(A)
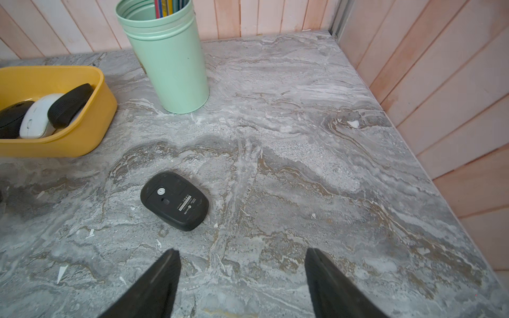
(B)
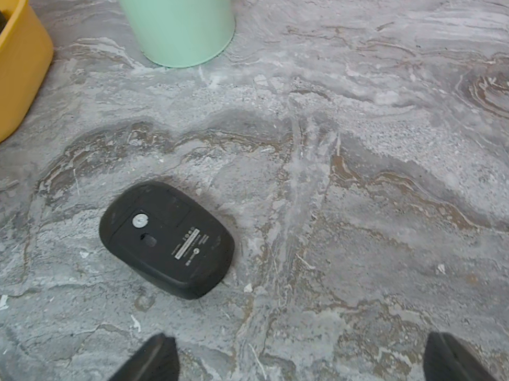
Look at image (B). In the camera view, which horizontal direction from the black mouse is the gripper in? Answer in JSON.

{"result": "right"}

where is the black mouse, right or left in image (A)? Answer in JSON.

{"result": "left"}

